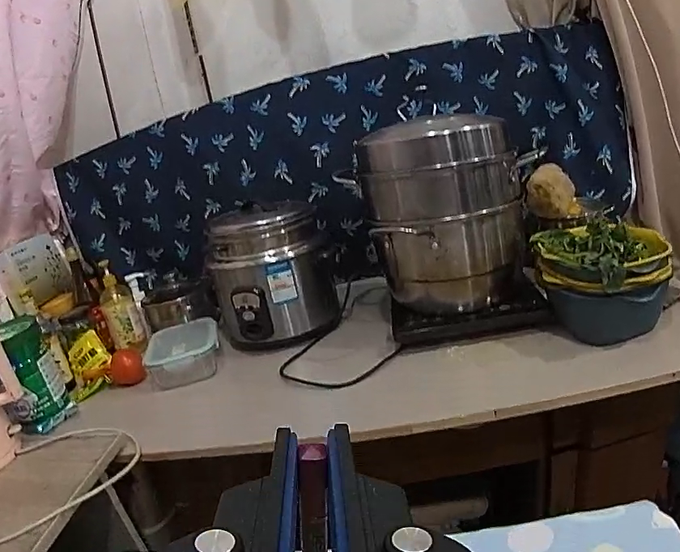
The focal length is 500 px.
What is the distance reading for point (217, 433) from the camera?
0.71 meters

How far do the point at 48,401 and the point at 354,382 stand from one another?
57.2 cm

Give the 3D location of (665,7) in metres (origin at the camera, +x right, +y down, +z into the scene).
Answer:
(0.702, -0.594, 0.798)

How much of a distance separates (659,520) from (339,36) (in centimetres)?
118.4

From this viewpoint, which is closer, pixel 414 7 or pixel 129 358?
pixel 129 358

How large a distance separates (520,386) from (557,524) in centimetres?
25.2

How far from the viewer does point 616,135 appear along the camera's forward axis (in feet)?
3.16

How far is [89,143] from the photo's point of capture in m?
1.26

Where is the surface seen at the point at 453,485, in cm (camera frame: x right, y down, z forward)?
(27.2, 48.4, 108.2)

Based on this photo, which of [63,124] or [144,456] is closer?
[144,456]

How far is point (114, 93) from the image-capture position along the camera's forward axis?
1220 mm

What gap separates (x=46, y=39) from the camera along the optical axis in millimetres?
1039

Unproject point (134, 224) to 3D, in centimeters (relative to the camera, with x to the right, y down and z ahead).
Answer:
(-53.5, -14.2, 123.8)

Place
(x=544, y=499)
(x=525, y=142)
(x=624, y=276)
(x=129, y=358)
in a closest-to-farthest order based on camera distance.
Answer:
(x=624, y=276) < (x=544, y=499) < (x=129, y=358) < (x=525, y=142)

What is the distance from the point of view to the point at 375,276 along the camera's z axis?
4.138 feet

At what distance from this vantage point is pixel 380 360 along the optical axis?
83.9 centimetres

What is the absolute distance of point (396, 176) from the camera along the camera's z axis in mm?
805

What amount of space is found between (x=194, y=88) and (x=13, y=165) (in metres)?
0.50

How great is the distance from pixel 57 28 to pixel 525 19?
1.20 metres

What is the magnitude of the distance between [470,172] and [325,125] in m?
0.45

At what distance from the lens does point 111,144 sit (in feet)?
3.80

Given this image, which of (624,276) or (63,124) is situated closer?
(624,276)

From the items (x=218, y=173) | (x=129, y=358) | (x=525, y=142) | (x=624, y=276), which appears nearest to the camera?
(x=624, y=276)
